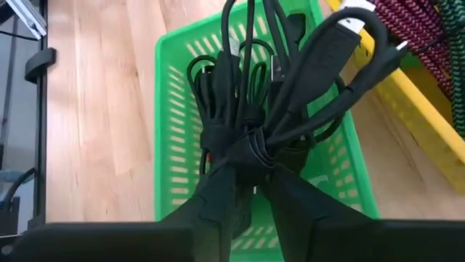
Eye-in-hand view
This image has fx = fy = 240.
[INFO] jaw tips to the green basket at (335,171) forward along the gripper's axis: 27 millimeters.
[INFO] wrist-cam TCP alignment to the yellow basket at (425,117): Right 70 millimeters / up 28 millimeters.
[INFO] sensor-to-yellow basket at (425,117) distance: 96 millimeters.
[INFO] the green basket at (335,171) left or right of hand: Right.
